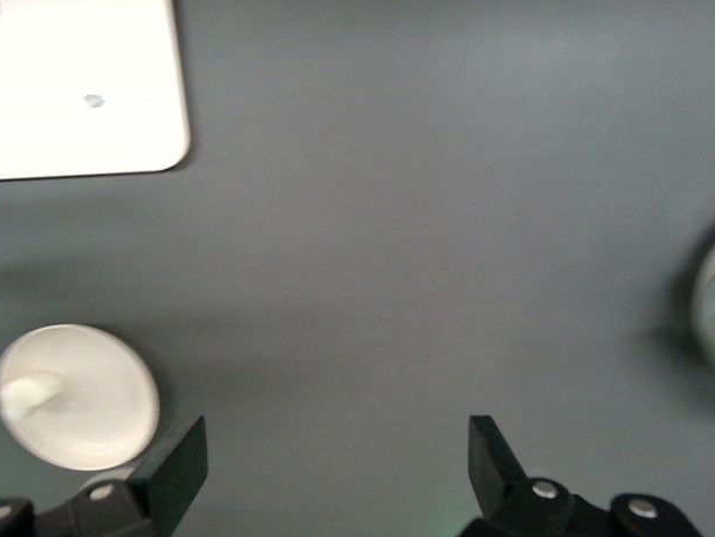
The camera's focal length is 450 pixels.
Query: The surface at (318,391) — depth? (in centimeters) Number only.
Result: 56.2
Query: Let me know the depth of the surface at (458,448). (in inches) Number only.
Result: 22.5
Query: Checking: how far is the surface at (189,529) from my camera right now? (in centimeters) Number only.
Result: 61.5
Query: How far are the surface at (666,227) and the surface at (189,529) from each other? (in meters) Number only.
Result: 0.724
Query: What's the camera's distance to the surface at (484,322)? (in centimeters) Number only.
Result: 53.5
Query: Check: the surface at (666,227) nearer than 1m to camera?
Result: yes
